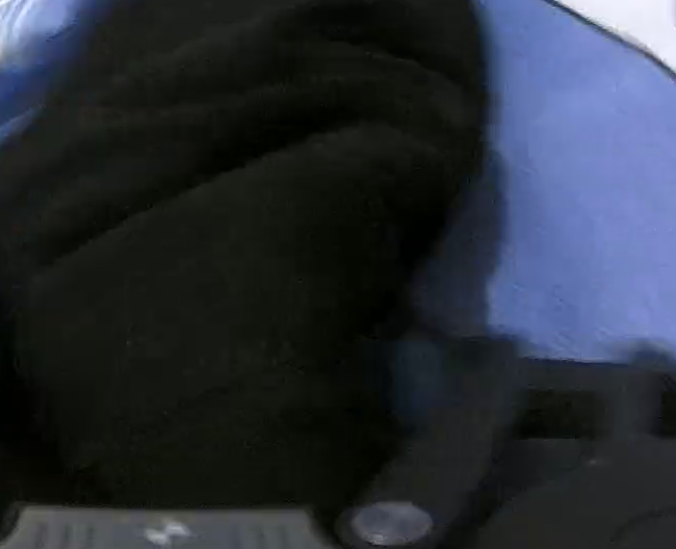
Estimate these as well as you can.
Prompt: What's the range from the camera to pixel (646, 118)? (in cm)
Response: 16.8

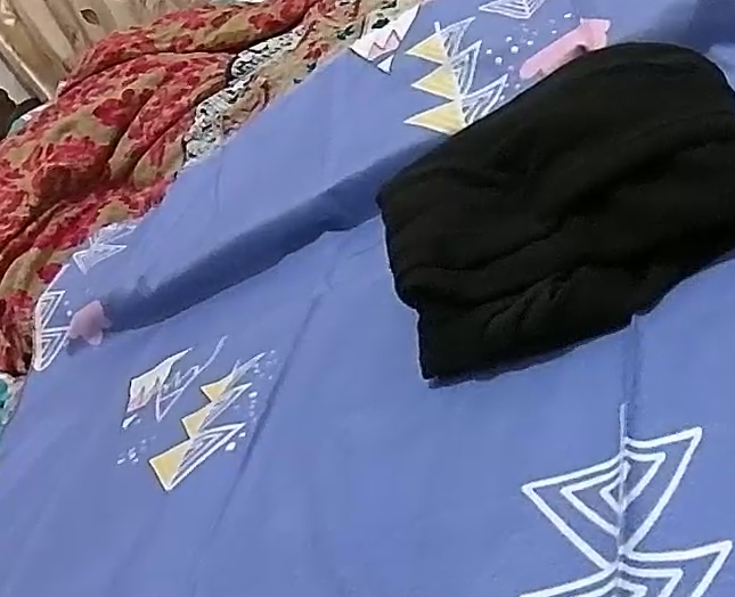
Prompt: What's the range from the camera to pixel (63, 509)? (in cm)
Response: 62.2

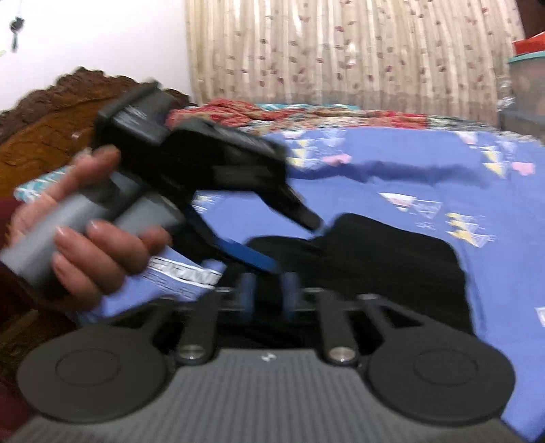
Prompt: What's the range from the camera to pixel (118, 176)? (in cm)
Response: 14.3

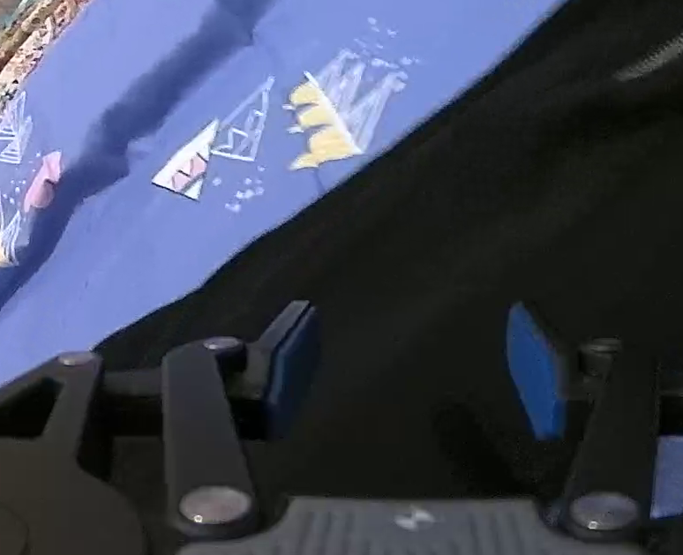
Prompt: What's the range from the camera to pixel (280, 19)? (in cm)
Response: 55.6

